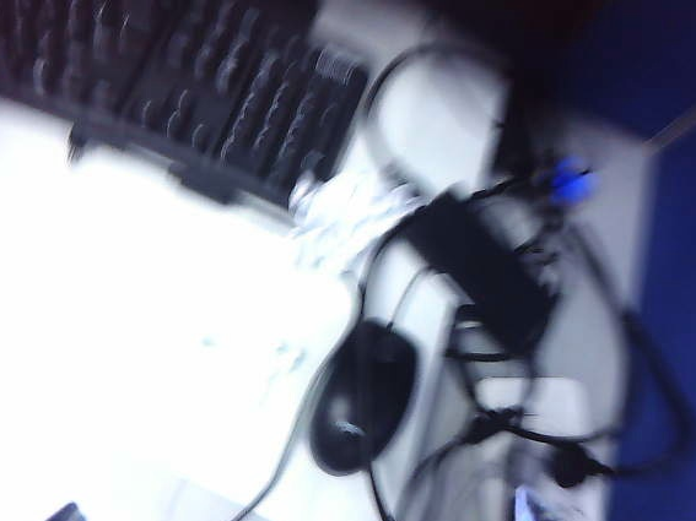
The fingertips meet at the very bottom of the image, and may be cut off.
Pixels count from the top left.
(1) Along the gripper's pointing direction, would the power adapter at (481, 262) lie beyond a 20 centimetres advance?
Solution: Yes
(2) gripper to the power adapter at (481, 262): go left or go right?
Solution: Right
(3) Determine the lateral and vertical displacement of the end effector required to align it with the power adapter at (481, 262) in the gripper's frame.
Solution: Right 10.2 centimetres, then down 12.7 centimetres
